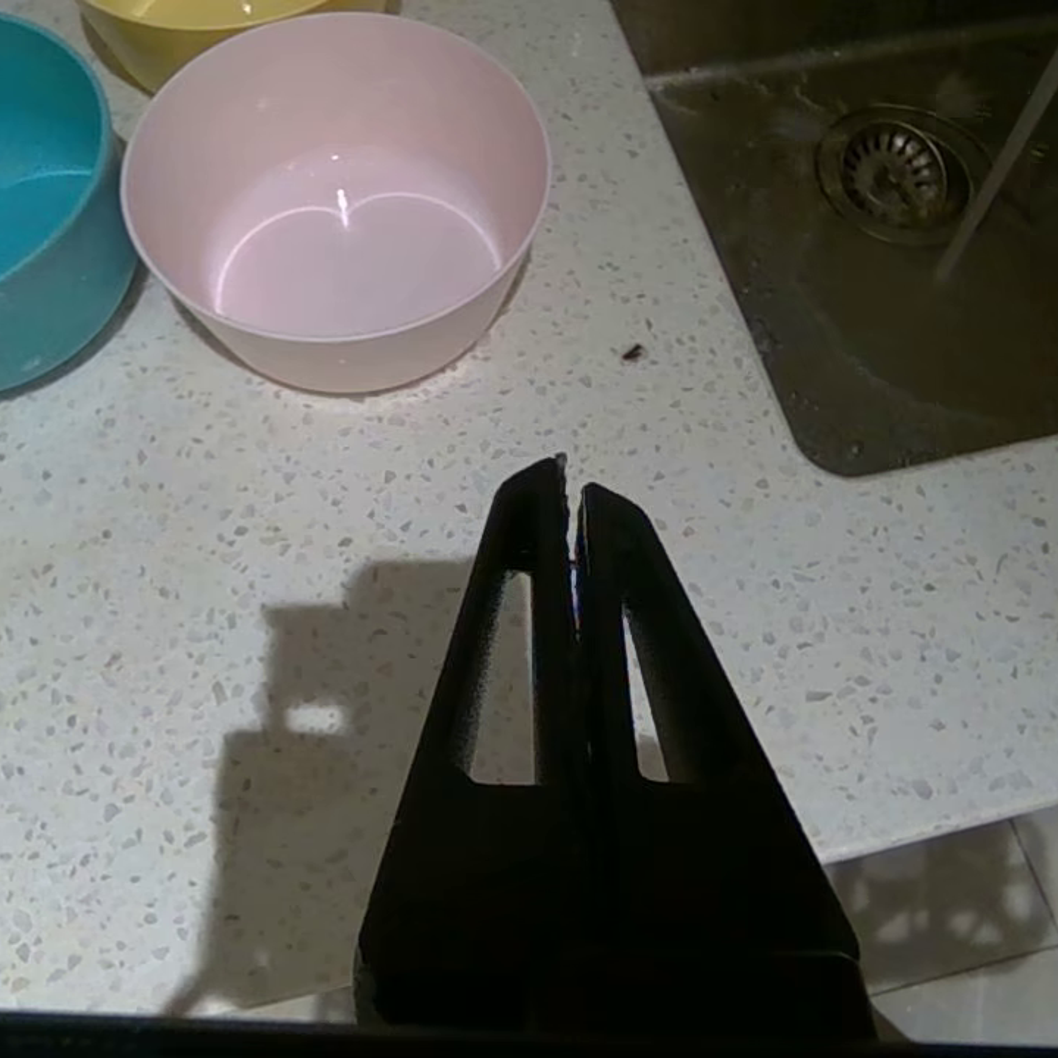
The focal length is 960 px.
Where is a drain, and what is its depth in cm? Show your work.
Position in the image: (900, 163)
Opposite edges: (825, 135), (964, 205)
Apparent size = √((964 − 825)² + (205 − 135)²) = 156 px
Actual size ≈ 9.4 cm
Depth = focal length × actual size ÷ apparent size = 960 × 9.4 ÷ 156 = 57.8 cm
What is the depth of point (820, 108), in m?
0.598
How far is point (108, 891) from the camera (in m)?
0.228
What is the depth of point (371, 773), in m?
0.240
